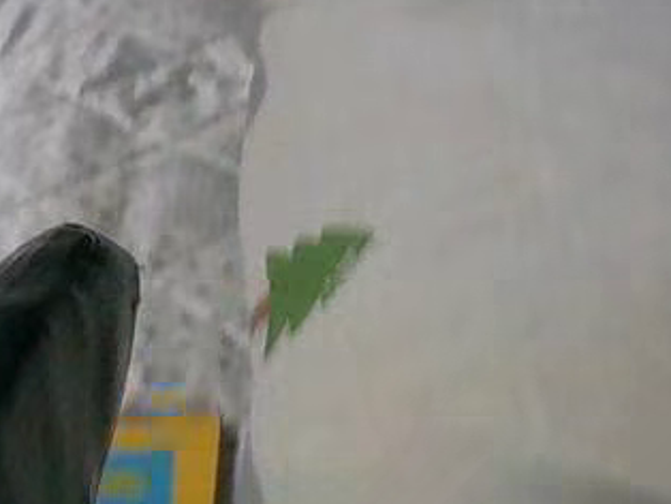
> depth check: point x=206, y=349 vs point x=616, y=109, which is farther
point x=206, y=349
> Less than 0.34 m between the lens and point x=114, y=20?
no
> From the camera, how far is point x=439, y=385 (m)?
0.202 m
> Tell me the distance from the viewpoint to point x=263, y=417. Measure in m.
0.242 m
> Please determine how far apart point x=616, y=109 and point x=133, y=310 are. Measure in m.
0.164 m
